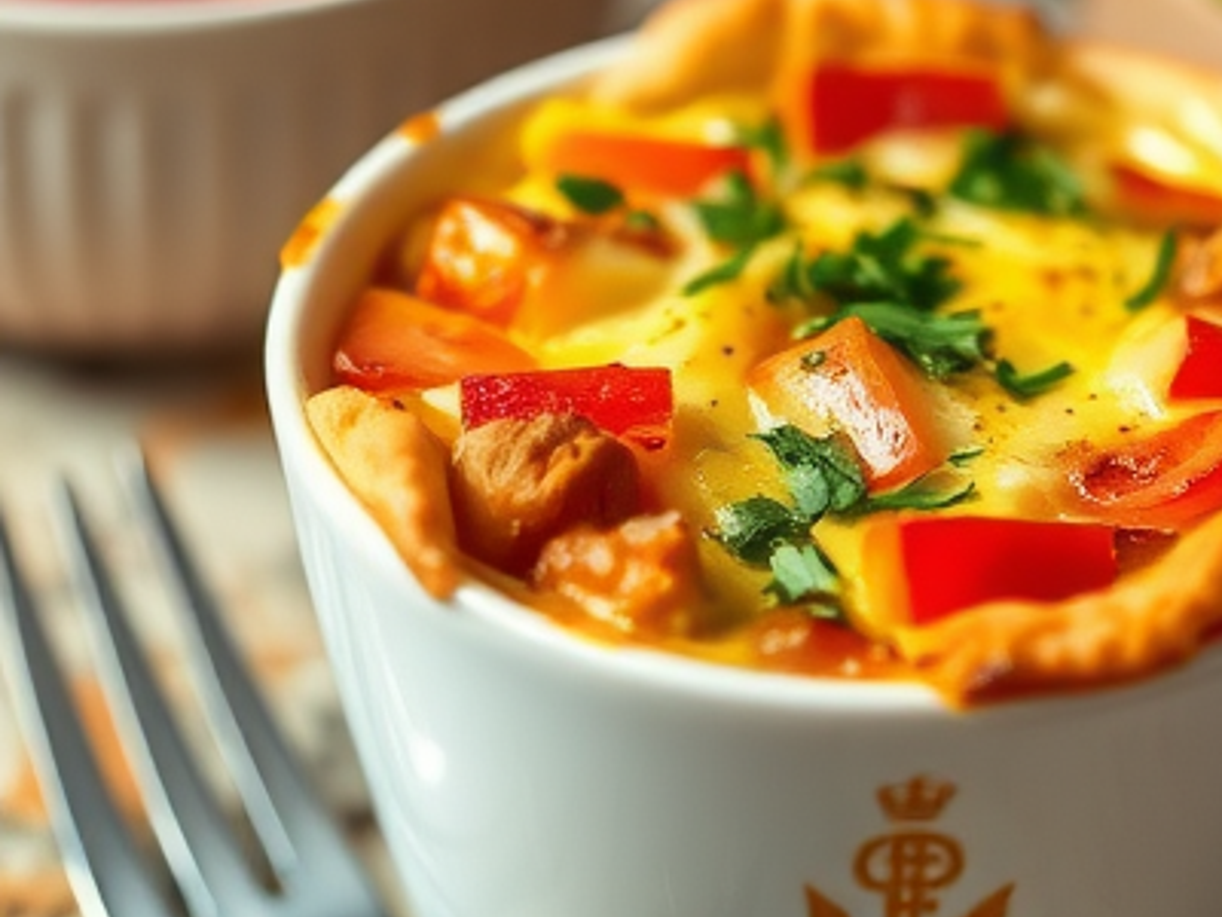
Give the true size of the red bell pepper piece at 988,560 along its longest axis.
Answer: around 0.021 meters
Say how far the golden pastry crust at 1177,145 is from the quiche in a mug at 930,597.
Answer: around 0.082 meters
